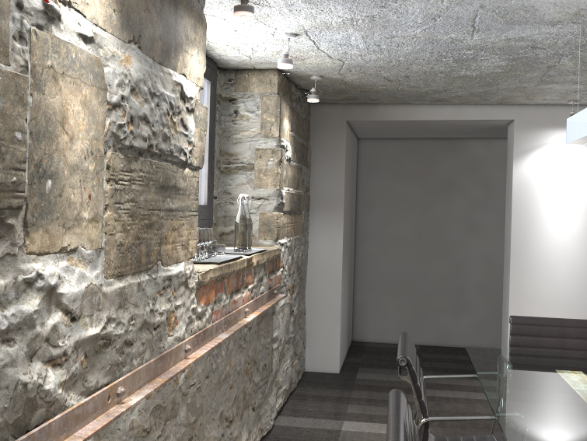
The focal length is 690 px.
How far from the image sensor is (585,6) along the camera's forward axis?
2.74m

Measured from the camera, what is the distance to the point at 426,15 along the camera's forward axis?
2.94m

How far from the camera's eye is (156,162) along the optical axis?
211 cm

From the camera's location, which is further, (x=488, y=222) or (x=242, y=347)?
(x=488, y=222)

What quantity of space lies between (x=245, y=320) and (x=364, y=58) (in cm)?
163

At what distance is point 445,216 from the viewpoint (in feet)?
22.0

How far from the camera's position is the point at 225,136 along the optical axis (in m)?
4.22

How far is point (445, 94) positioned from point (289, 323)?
197 cm

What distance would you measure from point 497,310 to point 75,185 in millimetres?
5686

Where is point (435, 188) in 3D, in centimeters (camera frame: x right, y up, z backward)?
(138, 31, -670)

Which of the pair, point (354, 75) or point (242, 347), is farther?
point (354, 75)

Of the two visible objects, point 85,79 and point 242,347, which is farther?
point 242,347

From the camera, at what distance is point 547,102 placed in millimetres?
5105

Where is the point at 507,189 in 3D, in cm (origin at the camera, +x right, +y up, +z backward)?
(172, 25, -554)

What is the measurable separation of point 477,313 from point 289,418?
9.80 ft

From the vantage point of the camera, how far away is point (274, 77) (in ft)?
13.6

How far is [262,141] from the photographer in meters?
4.19

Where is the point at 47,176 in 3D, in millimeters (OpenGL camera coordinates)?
(-524, 93, -1471)

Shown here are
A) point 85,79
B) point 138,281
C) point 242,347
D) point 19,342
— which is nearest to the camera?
point 19,342

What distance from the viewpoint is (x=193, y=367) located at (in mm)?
2533

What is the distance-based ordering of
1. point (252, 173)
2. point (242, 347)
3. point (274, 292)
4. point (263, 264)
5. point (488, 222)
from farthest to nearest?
1. point (488, 222)
2. point (252, 173)
3. point (274, 292)
4. point (263, 264)
5. point (242, 347)

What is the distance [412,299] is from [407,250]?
48 cm

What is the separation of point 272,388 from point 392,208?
121 inches
